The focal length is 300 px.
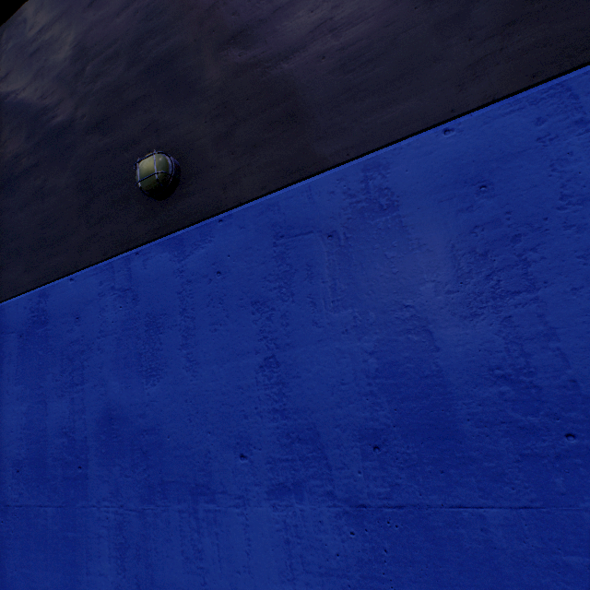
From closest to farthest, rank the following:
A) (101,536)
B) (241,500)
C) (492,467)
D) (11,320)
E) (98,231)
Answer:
(492,467) → (241,500) → (101,536) → (98,231) → (11,320)

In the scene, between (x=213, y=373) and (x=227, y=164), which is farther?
(x=227, y=164)

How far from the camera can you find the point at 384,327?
6.66ft

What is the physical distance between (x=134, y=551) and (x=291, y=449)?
5.93 ft

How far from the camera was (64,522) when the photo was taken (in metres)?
2.93

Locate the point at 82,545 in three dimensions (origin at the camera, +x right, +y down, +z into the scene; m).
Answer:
(-2.01, 2.37, 2.80)

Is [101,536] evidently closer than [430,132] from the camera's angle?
No

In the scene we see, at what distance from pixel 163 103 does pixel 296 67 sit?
156cm

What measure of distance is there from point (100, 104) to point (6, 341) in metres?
3.19

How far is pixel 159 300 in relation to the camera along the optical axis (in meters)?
2.85

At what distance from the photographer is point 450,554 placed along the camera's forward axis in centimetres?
172

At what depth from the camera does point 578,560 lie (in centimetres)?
152

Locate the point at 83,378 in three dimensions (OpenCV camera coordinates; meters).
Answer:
(-2.23, 0.88, 3.10)

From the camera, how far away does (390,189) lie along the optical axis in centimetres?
215

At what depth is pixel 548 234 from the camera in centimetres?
175

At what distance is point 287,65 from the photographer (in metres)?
2.65

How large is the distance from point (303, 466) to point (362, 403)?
635mm

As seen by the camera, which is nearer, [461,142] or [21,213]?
[461,142]

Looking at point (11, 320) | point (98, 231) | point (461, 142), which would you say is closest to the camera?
point (461, 142)

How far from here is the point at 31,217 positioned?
3.90 metres

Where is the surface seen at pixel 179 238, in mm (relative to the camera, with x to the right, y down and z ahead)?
(-1121, -550, 2859)

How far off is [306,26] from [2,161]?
15.8 feet

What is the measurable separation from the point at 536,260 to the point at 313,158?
1710 millimetres
